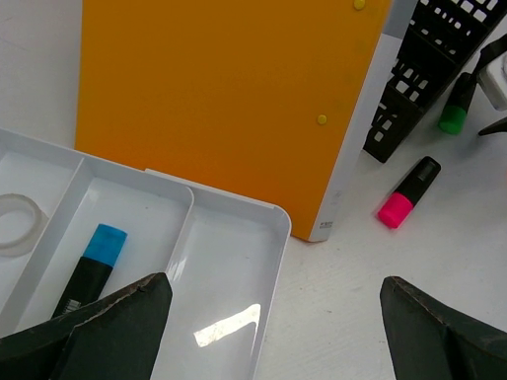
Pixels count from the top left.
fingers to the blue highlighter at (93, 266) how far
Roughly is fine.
Roughly 23 centimetres.
